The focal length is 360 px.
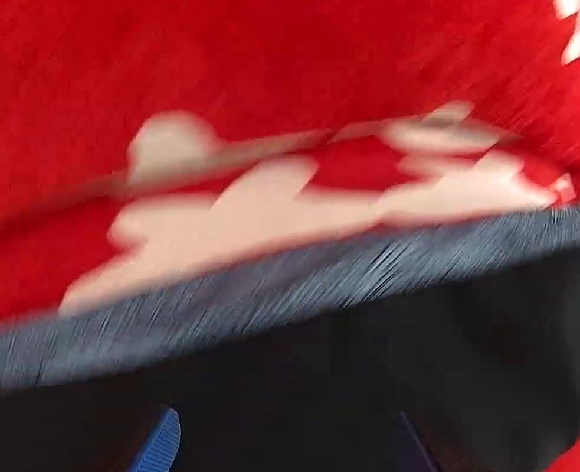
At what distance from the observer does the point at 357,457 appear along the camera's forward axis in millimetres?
181

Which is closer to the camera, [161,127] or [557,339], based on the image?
[161,127]

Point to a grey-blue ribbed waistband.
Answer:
(225, 294)

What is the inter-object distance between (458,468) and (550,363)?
9.34 inches

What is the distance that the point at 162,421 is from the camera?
9.8 cm

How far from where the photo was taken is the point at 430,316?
0.238m

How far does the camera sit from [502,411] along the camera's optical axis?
0.208 m

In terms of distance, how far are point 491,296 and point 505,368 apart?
0.188ft

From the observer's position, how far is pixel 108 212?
193 mm

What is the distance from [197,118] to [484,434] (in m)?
0.266

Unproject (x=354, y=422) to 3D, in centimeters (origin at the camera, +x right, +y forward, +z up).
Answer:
(3.9, 19.3, -10.9)

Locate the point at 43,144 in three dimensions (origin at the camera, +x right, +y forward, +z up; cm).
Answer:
(-11.6, 14.2, 5.1)

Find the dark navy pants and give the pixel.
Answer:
[284, 394]

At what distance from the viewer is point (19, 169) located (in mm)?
145

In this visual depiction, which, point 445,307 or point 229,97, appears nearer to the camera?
point 229,97

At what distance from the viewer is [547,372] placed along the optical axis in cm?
22.6

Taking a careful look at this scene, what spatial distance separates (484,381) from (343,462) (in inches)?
4.74

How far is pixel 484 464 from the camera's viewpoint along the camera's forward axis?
0.186 m
